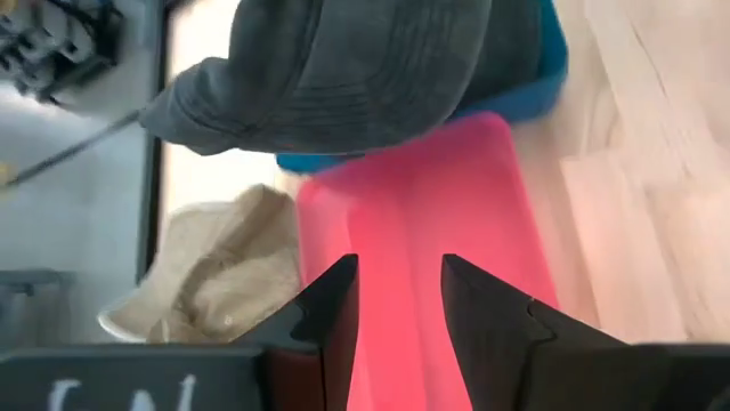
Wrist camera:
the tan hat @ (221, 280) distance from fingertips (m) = 0.318
